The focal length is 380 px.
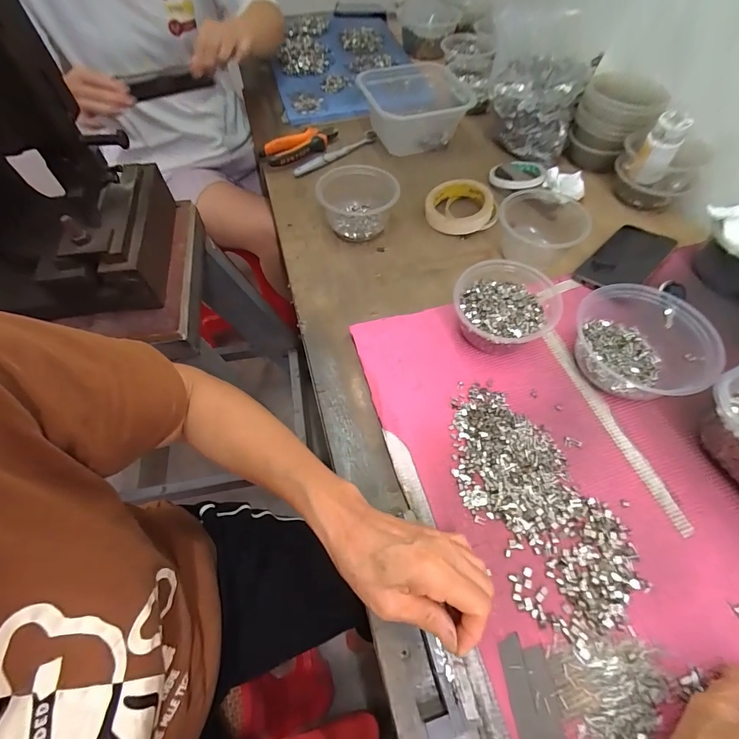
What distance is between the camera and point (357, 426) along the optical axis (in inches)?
16.15

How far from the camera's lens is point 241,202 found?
0.799 m

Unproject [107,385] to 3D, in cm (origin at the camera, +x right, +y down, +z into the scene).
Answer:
(-18.9, 1.1, 27.2)

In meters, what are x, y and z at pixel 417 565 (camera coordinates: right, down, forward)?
(0.033, 0.132, 0.255)

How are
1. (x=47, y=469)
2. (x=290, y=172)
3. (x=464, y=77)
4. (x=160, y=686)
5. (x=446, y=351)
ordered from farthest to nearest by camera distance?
(x=464, y=77) → (x=290, y=172) → (x=446, y=351) → (x=160, y=686) → (x=47, y=469)

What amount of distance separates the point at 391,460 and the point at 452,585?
0.143 meters

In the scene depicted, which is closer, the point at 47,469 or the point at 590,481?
the point at 47,469

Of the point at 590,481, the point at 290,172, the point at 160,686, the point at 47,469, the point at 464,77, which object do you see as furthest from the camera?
the point at 464,77

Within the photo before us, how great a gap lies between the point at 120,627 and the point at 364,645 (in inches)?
30.10

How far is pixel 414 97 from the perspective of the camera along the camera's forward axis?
72.4cm

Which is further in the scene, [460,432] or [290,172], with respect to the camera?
[290,172]

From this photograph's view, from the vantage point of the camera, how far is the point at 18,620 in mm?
199

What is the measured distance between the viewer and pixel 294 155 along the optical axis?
0.635 metres

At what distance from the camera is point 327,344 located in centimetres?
46.9

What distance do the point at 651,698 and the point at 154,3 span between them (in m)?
1.144

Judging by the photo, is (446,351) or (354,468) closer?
(354,468)

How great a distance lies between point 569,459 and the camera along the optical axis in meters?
0.377

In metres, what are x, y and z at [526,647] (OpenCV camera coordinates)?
(0.125, 0.221, 0.300)

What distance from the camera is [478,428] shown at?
1.274ft

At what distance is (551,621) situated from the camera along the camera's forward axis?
0.307m

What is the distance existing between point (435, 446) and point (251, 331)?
759mm

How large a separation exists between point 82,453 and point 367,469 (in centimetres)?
23.6

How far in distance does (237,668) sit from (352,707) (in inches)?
20.16
